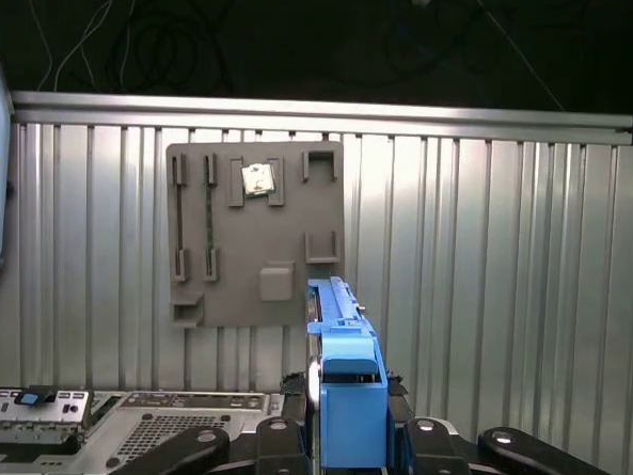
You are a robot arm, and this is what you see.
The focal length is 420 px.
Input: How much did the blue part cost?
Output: Can't tell from the photo.
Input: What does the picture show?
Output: A gripper with a blue part points toward a grey board with slots and holders mounted on a ridged metal wall, with some equipment at the lower left.
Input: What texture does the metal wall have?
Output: Vertical ridges.
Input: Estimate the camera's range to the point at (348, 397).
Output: 131 mm.
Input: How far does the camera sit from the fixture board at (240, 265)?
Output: 502 mm.
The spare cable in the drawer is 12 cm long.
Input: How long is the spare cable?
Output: The spare cable is 12 cm long.
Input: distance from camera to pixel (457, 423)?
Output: 526 mm.
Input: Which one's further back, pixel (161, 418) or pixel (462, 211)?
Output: Pixel (462, 211).
